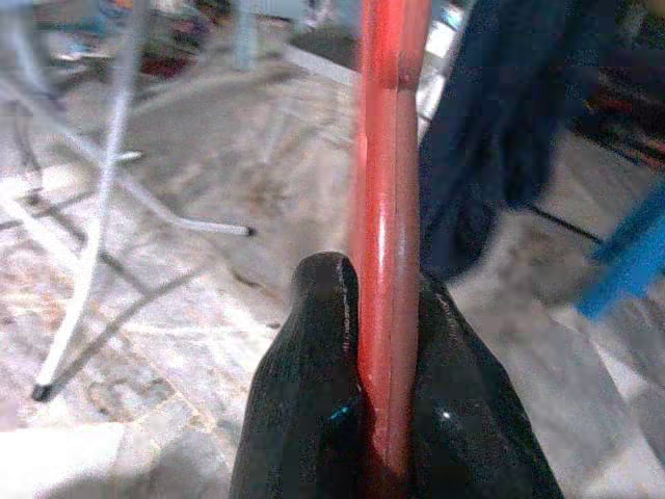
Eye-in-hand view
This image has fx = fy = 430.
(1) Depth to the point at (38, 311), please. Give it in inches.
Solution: about 35.3in
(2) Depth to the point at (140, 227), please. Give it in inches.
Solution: about 42.3in
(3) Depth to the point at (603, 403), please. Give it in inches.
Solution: about 38.6in
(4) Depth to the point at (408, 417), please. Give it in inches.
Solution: about 2.3in
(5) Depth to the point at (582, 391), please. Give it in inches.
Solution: about 39.0in
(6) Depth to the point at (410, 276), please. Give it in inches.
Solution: about 2.5in
